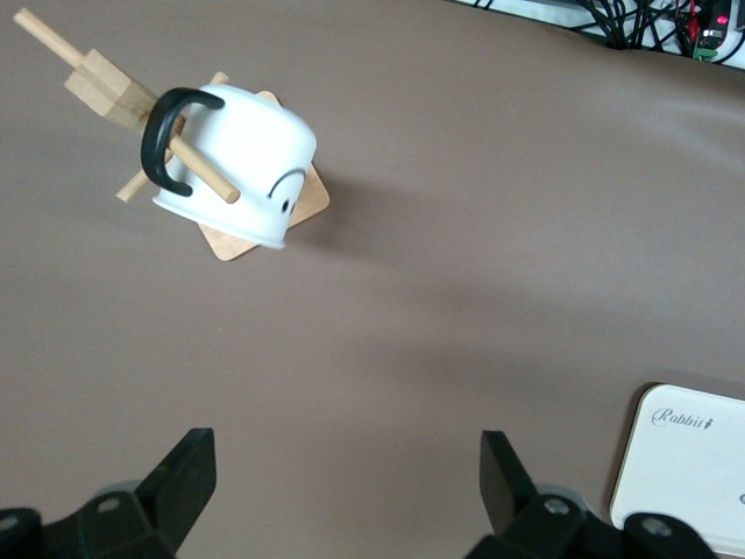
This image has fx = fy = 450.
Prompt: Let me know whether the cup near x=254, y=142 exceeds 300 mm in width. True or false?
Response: false

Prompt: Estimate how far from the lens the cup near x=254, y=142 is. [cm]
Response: roughly 28.8 cm

